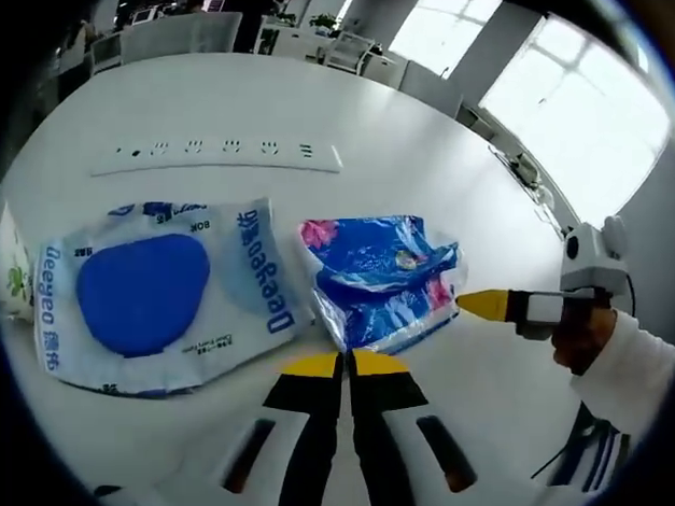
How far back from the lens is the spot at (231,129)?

21.7 cm.

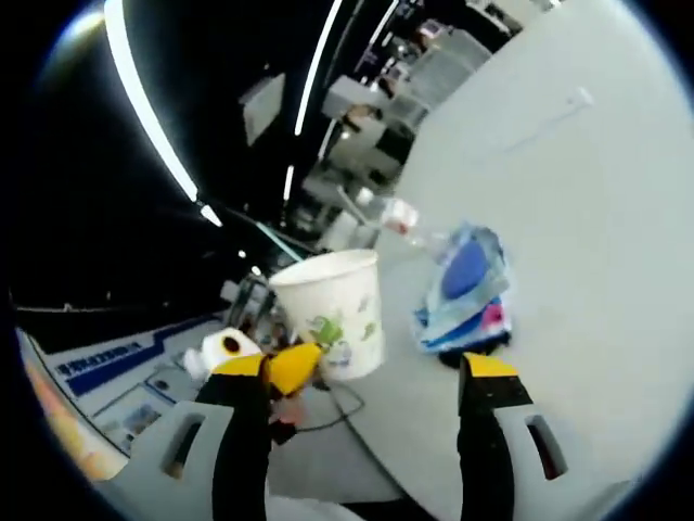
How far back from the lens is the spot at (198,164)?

239.3 cm.

